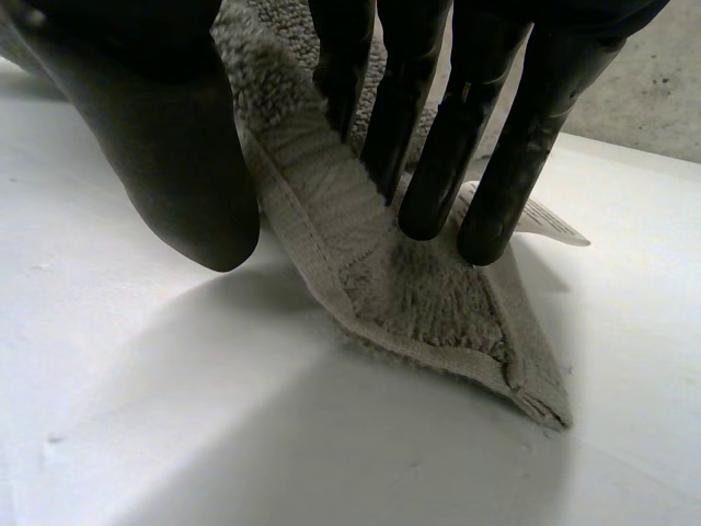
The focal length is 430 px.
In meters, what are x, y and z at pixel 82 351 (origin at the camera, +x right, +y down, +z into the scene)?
(-0.110, 0.038, 0.179)

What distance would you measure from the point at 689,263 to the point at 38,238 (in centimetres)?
40.5

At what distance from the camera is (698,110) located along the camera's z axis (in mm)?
474

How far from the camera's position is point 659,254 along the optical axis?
298 millimetres

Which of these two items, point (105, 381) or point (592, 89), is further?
point (592, 89)

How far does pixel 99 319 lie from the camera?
7.55 inches

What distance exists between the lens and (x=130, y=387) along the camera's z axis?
0.169 meters

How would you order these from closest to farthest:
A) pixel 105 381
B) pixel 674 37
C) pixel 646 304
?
1. pixel 105 381
2. pixel 646 304
3. pixel 674 37

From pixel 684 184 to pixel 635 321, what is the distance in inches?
10.48

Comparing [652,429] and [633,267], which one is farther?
[633,267]

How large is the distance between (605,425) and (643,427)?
0.056 feet

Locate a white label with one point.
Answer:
[538,218]

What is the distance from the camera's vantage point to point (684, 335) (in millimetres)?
233

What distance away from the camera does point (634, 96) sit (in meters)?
0.501

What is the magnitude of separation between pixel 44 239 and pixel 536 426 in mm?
257

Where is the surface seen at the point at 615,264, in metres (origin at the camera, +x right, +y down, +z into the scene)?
(0.176, 0.003, 0.282)

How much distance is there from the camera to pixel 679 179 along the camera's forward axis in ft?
1.400

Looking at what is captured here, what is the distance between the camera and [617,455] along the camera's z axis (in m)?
0.172
